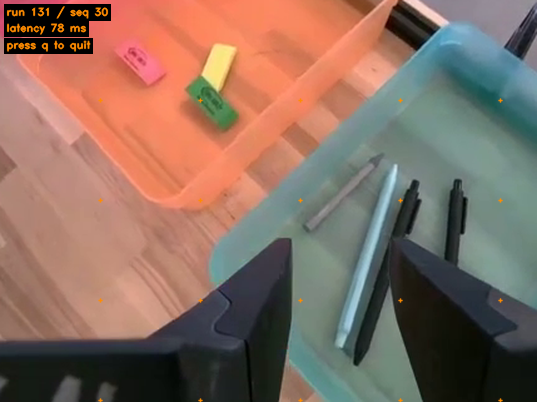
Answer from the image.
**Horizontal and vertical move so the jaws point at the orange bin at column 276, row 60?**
Left 4.0 cm and up 3.2 cm.

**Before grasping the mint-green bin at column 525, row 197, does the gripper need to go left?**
No.

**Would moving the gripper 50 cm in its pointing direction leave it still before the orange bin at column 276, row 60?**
No.

